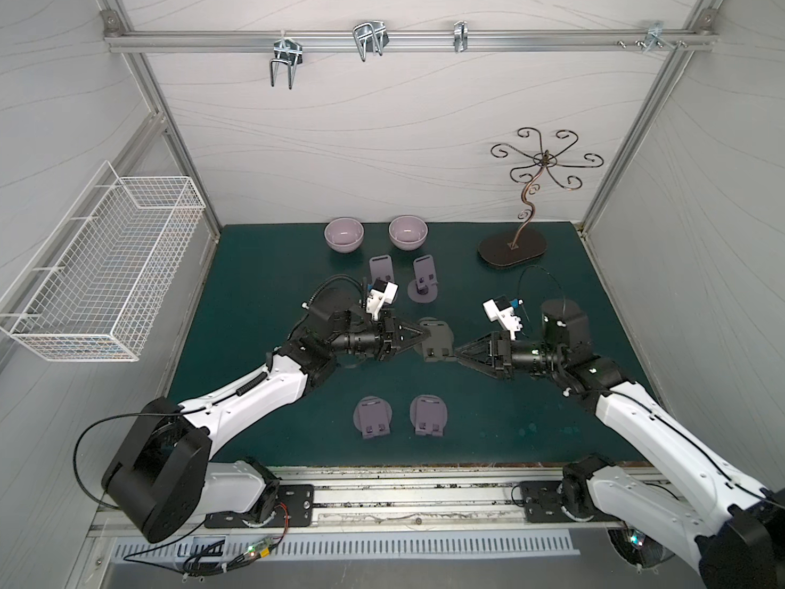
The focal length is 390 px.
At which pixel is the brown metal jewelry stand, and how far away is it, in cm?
(512, 248), 117.2 cm
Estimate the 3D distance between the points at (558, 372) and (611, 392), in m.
0.080
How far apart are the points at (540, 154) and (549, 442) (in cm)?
66.6
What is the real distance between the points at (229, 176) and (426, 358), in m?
0.795
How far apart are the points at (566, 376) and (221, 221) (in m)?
1.083
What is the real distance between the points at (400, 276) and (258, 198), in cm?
51.1
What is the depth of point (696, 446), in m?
0.473
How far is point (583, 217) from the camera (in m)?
1.257
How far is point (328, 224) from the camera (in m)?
1.158
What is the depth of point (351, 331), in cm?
67.4
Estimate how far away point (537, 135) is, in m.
1.003
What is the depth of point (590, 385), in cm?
56.7
